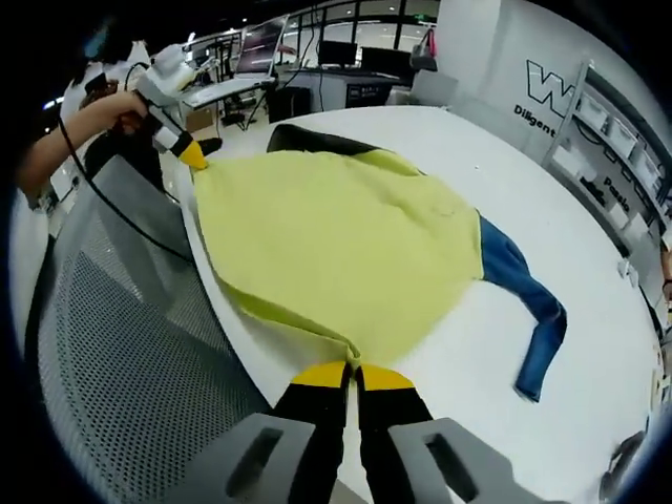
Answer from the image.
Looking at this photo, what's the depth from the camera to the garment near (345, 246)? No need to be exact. The camera is 25 cm from the garment near (345, 246).
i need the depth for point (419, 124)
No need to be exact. That's 60 cm.
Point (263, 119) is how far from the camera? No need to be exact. Close to 264 cm.
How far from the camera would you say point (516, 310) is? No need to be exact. The depth is 22 cm.
